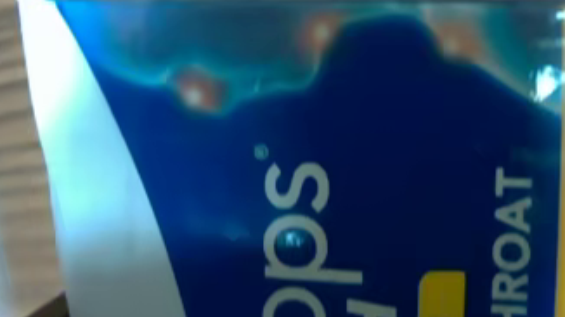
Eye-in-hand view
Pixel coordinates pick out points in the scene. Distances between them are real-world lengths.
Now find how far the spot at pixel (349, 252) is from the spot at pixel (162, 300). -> 1 inch
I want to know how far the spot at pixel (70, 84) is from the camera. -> 3 inches
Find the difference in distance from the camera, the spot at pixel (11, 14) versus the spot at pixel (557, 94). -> 5 inches
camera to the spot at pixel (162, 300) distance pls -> 3 inches
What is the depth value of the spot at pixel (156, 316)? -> 3 inches
